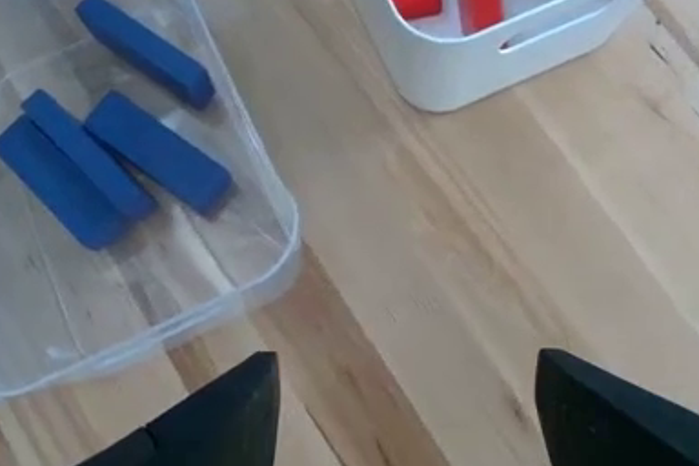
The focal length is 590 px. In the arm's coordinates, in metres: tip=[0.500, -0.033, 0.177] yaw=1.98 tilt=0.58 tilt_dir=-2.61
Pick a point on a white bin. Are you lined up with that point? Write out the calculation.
White bin: at (450, 68)
Going straight down, the gripper lands at: (412, 393)
Error right in the picture ≈ 0.019 m
Error up in the picture ≈ 0.137 m
Picture right, in the arm's axes = (cos(yaw), sin(yaw)) = (cos(1.98), sin(1.98)) = (-0.398, 0.917)
Picture up, in the arm's axes = (-sin(yaw), cos(yaw)) = (-0.917, -0.398)
Move = error right · picture right + error up · picture up = 0.019 · (-0.398, 0.917) + 0.137 · (-0.917, -0.398) = (-0.133, -0.037) m
New position = tip + move = (0.500, -0.033) + (-0.133, -0.037) = (0.367, -0.070) m
Distance to move = √((-0.133)² + (-0.037)²) = 0.138 m
Lined up (within 0.02 m)? 0.138 ≥ 0.02, so no
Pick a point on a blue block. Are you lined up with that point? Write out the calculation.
Blue block: at (126, 37)
Going straight down, the gripper lands at: (412, 393)
Error right in the picture ≈ -0.140 m
Error up in the picture ≈ 0.174 m
Picture right, in the arm's axes = (cos(yaw), sin(yaw)) = (cos(1.98), sin(1.98)) = (-0.398, 0.917)
Picture up, in the arm's axes = (-sin(yaw), cos(yaw)) = (-0.917, -0.398)
Move = error right · picture right + error up · picture up = -0.140 · (-0.398, 0.917) + 0.174 · (-0.917, -0.398) = (-0.104, -0.198) m
New position = tip + move = (0.500, -0.033) + (-0.104, -0.198) = (0.396, -0.231) m
Distance to move = √((-0.104)² + (-0.198)²) = 0.224 m
Lined up (within 0.02 m)? 0.224 ≥ 0.02, so no
